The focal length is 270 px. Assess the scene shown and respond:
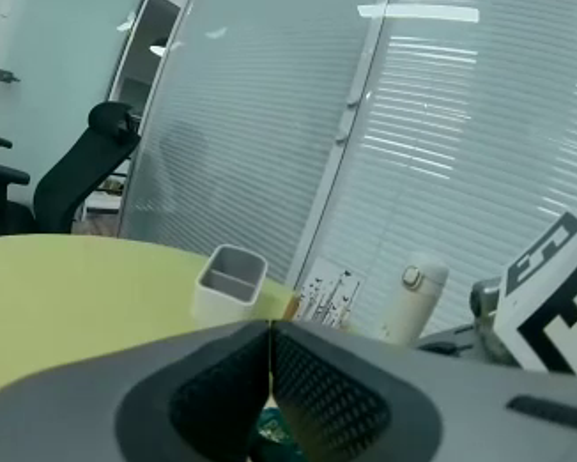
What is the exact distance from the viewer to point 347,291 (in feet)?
1.357

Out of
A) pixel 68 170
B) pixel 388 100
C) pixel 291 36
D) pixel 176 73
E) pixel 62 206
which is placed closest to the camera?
pixel 388 100

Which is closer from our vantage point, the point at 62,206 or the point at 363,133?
the point at 363,133

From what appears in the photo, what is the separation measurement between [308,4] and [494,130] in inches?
25.96

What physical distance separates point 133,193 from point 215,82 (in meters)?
0.707

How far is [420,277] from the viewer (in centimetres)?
31.3

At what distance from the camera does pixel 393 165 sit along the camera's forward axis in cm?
56.9

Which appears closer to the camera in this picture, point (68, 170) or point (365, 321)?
point (365, 321)

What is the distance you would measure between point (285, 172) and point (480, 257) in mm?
508

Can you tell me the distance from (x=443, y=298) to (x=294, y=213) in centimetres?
40.4

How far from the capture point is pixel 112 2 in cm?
126.1

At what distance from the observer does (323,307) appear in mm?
424

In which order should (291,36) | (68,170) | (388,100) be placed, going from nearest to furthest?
(388,100) < (291,36) < (68,170)

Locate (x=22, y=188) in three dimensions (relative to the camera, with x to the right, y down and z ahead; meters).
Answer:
(-1.860, -0.238, 1.325)

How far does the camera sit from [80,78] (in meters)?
1.364

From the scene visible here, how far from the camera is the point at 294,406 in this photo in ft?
0.286

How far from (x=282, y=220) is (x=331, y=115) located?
1.013 feet

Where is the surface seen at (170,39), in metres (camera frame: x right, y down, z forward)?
(-0.599, -0.979, 1.070)

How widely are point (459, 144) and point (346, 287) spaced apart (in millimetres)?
387

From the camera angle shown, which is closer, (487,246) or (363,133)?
(487,246)

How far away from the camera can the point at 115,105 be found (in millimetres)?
940

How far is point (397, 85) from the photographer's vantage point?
0.550m

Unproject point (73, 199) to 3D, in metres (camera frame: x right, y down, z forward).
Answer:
(-0.790, -0.097, 0.795)
